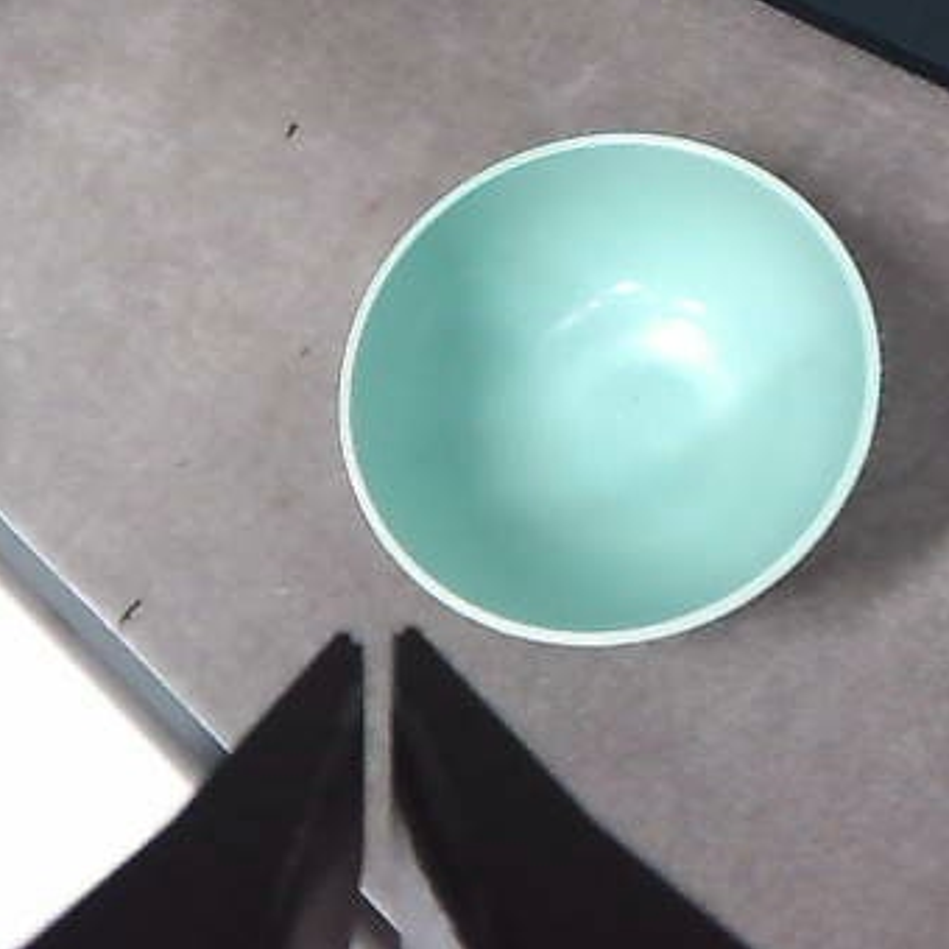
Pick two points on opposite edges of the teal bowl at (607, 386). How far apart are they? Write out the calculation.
True size ≈ 12.2 cm
Edge pixels: (341, 389), (877, 389)
Size in the image = 877 - 341 = 536 px
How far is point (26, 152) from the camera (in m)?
0.443
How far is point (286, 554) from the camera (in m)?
0.356
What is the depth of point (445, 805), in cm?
8.7
